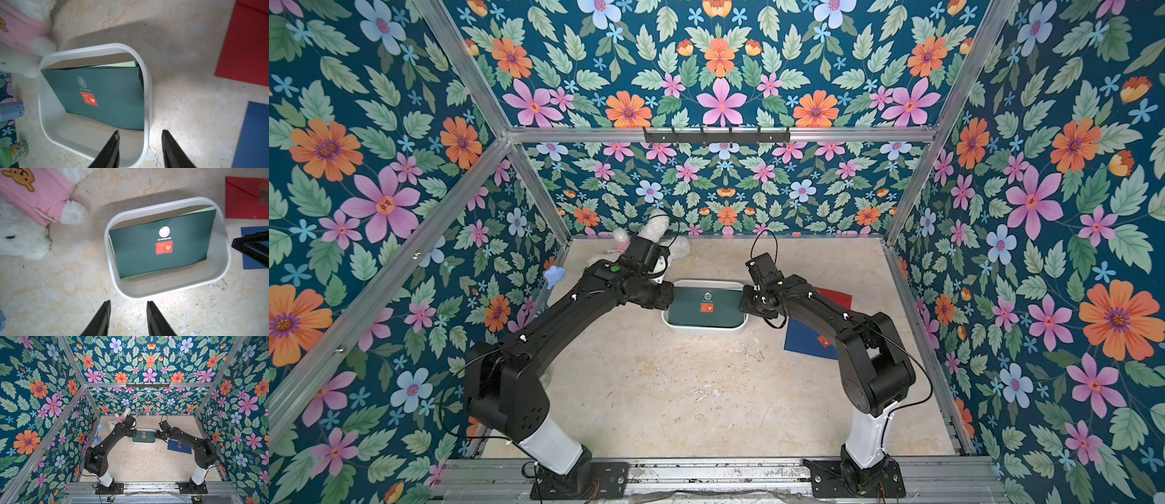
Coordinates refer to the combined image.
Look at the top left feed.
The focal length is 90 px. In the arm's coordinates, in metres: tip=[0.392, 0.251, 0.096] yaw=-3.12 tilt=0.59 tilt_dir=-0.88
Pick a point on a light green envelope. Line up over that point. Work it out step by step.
Light green envelope: pixel (123, 63)
Spot straight below the gripper: (145, 126)
Error right in the picture ≈ -0.026 m
Error up in the picture ≈ 0.073 m
Picture right, in the arm's axes = (cos(yaw), sin(yaw)) = (cos(-3.12), sin(-3.12)) = (-1.000, -0.022)
Picture up, in the arm's axes = (-sin(yaw), cos(yaw)) = (0.022, -1.000)
Move = error right · picture right + error up · picture up = -0.026 · (-1.000, -0.022) + 0.073 · (0.022, -1.000) = (0.028, -0.072) m
Goal = tip + move = (0.392, 0.251) + (0.028, -0.072) = (0.420, 0.179) m
Distance to move = √(0.028² + (-0.072)²) = 0.077 m
Lined up before the move (within 0.02 m)? 0.077 ≥ 0.02, so no
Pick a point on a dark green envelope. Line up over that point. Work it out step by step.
Dark green envelope: pixel (116, 110)
Spot straight below the gripper: (145, 126)
Error right in the picture ≈ -0.058 m
Error up in the picture ≈ 0.005 m
Picture right, in the arm's axes = (cos(yaw), sin(yaw)) = (cos(-3.12), sin(-3.12)) = (-1.000, -0.022)
Picture up, in the arm's axes = (-sin(yaw), cos(yaw)) = (0.022, -1.000)
Move = error right · picture right + error up · picture up = -0.058 · (-1.000, -0.022) + 0.005 · (0.022, -1.000) = (0.058, -0.004) m
Goal = tip + move = (0.392, 0.251) + (0.058, -0.004) = (0.450, 0.247) m
Distance to move = √(0.058² + (-0.004)²) = 0.058 m
Lined up before the move (within 0.02 m)? 0.058 ≥ 0.02, so no
